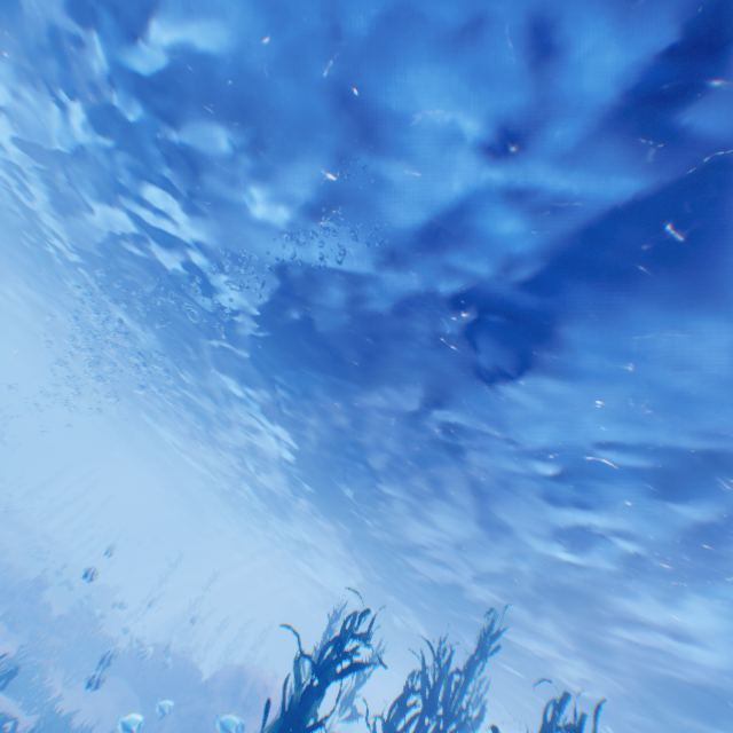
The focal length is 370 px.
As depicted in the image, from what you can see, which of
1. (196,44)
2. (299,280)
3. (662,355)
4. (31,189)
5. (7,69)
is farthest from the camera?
(31,189)

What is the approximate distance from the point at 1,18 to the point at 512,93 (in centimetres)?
1488

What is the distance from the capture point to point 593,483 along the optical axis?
895cm

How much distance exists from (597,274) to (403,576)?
65.4 feet

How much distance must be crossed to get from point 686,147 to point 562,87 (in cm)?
176

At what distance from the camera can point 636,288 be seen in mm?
5953

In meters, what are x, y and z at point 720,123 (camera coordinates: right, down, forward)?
(4.28, -2.94, 4.43)

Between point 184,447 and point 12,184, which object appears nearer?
point 12,184

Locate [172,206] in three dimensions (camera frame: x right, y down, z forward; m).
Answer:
(-6.09, -5.01, 11.50)

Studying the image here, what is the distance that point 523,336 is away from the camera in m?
7.57

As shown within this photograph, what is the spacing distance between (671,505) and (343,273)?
921 centimetres

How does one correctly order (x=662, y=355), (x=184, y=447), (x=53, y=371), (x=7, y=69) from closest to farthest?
(x=662, y=355) < (x=7, y=69) < (x=184, y=447) < (x=53, y=371)

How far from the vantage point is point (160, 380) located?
77.0ft

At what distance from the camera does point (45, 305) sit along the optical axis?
1104 inches

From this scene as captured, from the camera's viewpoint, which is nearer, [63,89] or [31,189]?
[63,89]

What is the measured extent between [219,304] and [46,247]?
1441cm

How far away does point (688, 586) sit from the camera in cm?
930

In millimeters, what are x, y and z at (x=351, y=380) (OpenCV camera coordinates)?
(-503, 466, 11930)

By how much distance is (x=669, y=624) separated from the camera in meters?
10.6

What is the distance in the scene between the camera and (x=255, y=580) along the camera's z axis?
65500 mm

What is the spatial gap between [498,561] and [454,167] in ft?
44.6

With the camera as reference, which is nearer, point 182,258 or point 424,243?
point 424,243

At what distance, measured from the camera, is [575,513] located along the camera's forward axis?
32.6 feet
